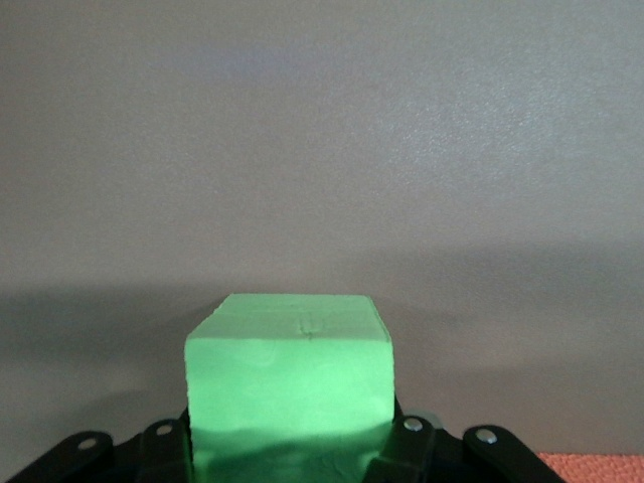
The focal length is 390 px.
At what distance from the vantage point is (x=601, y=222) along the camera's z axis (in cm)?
17.3

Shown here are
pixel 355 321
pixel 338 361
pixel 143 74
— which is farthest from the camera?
pixel 143 74

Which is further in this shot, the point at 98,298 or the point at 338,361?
the point at 98,298

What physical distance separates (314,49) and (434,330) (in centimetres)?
13.3

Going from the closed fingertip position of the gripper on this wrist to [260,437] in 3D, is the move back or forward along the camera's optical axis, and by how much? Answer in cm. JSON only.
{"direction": "back", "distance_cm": 5.8}

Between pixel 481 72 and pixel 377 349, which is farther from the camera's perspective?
pixel 481 72

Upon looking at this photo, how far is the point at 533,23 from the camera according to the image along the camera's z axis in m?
0.166

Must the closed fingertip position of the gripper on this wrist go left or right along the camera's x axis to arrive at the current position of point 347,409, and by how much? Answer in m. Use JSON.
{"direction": "right", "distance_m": 0.017}

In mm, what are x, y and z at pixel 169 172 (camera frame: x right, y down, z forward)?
(-66, -30, 166)

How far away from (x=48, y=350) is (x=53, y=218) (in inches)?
2.30

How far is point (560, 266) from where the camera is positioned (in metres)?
0.174

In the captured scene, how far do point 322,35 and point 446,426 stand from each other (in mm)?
182

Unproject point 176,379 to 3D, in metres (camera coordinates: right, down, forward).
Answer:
(-0.066, 0.061, 0.173)

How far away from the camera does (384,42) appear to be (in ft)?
0.540

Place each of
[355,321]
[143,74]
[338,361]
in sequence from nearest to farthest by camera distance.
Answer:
1. [338,361]
2. [355,321]
3. [143,74]

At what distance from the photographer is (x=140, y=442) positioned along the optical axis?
10.7cm

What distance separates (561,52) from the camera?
0.167 metres

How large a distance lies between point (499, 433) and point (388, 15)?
0.161 meters

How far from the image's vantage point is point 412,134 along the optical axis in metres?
0.168

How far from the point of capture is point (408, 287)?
17.3cm

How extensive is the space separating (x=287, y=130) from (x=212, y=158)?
3.4 centimetres

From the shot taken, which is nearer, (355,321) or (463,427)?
(355,321)

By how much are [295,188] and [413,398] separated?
0.109 m

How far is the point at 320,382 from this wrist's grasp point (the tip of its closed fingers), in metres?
0.064

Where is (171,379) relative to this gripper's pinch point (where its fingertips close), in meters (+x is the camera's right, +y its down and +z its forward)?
(-0.057, 0.001, 0.009)

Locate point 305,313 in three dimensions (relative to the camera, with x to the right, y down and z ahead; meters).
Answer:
(-0.006, 0.024, 0.134)

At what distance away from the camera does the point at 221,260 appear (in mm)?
169
